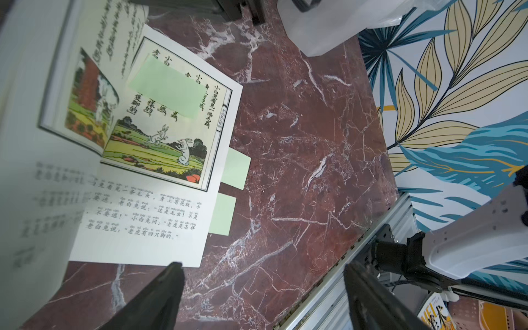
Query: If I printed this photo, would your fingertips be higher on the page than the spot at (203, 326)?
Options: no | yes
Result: yes
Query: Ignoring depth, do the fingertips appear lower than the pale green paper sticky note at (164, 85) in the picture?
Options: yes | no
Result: yes
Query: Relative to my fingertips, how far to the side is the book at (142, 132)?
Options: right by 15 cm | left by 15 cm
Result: left by 15 cm
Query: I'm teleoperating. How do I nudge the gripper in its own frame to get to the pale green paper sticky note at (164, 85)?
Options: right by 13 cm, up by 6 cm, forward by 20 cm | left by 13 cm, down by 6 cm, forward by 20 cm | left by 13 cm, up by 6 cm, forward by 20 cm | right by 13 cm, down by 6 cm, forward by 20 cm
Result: left by 13 cm, up by 6 cm, forward by 20 cm
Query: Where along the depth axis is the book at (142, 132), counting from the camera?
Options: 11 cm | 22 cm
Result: 22 cm
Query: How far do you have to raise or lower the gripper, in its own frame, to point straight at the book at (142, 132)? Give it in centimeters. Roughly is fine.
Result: up by 2 cm
